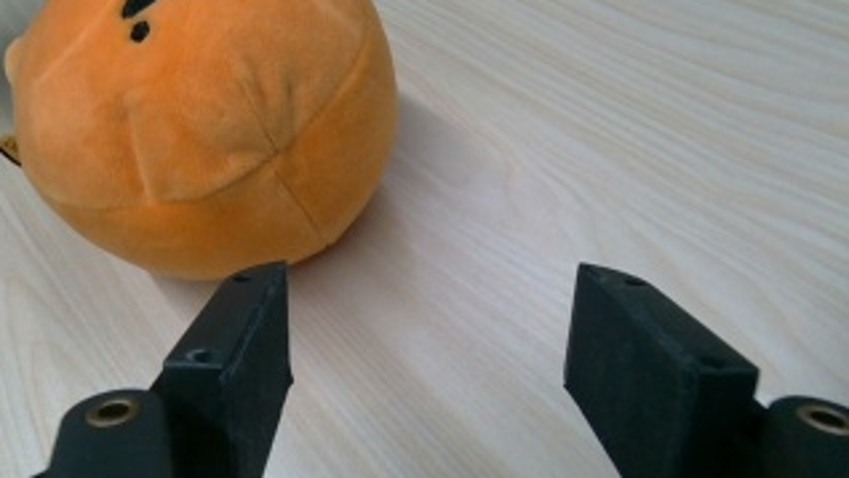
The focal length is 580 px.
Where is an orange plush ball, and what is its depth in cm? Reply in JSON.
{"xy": [198, 65], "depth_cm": 14.6}
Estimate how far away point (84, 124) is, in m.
0.150
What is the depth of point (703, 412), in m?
0.069
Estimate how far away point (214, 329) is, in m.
0.079
